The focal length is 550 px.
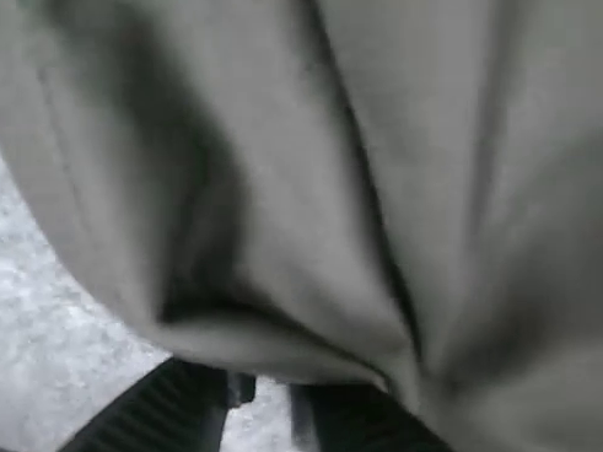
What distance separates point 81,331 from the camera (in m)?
0.113

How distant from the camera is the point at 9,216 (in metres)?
0.099

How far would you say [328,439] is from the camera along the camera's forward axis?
0.094 meters

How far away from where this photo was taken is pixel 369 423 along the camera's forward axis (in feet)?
0.316

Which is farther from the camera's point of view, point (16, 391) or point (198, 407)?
point (16, 391)

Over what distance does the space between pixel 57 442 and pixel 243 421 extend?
53 mm

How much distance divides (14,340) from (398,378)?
0.268ft

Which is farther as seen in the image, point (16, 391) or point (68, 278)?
point (16, 391)

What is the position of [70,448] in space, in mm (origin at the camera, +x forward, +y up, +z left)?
(84, -34, 35)

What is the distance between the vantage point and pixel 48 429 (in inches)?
5.30

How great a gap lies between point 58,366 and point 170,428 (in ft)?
0.135

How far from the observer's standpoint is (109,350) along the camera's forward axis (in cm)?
11.5

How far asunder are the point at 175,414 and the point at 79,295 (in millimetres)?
29

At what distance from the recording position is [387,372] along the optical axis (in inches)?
4.38

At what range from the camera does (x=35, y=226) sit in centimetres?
9.9

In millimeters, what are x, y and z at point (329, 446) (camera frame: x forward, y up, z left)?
(92, -37, -5)

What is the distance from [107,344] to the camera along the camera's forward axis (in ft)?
0.373

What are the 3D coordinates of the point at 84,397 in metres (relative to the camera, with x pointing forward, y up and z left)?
(0.125, -0.039, 0.049)

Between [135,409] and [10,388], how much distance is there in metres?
0.051

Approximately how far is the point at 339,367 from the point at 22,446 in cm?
9.0
